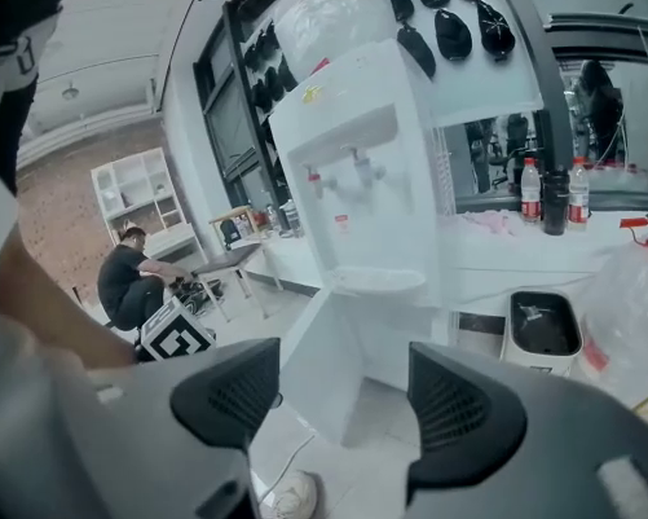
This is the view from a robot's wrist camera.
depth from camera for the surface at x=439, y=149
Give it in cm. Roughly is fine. Approximately 29 centimetres.
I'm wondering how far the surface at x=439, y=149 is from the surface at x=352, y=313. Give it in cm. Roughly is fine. Approximately 48 centimetres.
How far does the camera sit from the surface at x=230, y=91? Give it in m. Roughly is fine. Approximately 1.34 metres.
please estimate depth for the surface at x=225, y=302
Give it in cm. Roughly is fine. Approximately 168 centimetres.
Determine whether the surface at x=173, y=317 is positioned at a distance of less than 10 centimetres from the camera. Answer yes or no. No.
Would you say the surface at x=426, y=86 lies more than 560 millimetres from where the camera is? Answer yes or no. No.
